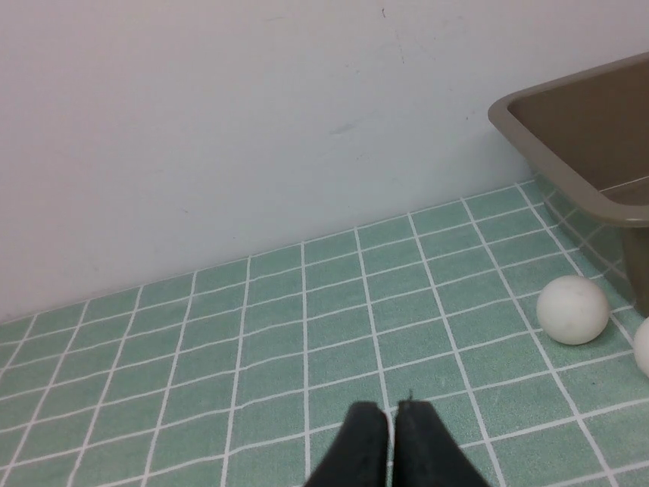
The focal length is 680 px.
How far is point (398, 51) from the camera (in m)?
0.533
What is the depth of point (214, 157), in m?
0.559
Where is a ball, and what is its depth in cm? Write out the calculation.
Location: (572, 304)
Edge pixels: (547, 284), (597, 335)
Size in pixels = √((597 - 547)² + (335 - 284)²) = 71 px
Physical size ≈ 3.9 cm
Depth = focal length · physical size / size in pixels = 680 · 3.9 / 71 = 37.4 cm
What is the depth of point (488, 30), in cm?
53.4
